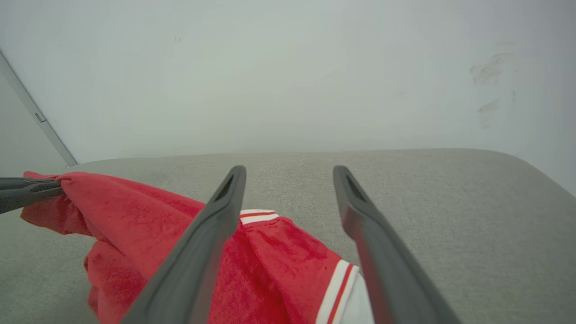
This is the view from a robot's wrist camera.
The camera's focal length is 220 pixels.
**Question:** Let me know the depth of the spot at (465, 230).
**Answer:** 248 mm

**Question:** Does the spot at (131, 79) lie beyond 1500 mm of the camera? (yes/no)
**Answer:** no

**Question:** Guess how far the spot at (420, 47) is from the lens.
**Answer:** 471 mm

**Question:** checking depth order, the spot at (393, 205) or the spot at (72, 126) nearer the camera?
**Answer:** the spot at (393, 205)

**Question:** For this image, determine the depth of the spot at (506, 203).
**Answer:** 276 mm

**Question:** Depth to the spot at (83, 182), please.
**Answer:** 198 mm

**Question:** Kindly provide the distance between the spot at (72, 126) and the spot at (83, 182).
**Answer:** 827 mm

